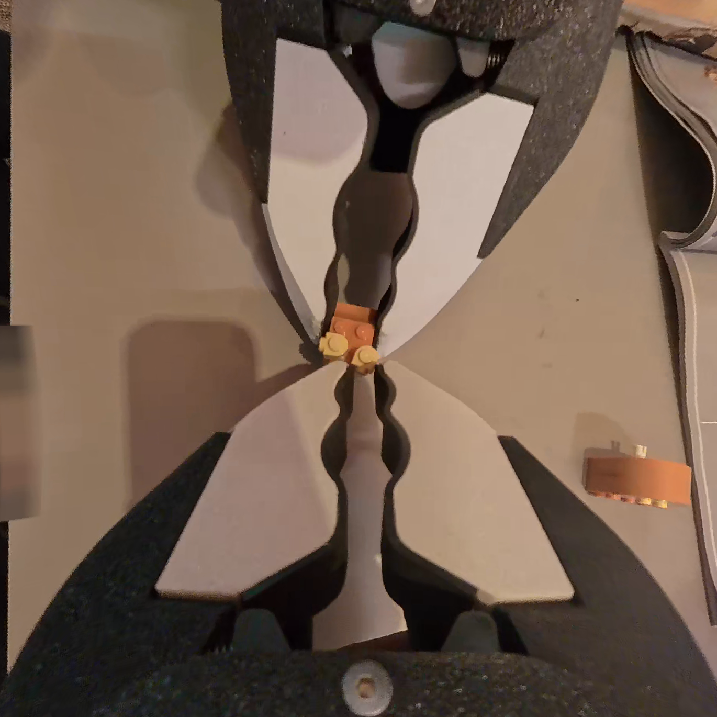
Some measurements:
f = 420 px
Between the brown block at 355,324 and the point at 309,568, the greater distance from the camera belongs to the brown block at 355,324.
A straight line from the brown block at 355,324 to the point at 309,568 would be 100 mm long.
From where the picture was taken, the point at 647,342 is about 214 mm away.
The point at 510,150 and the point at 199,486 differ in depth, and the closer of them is the point at 199,486.
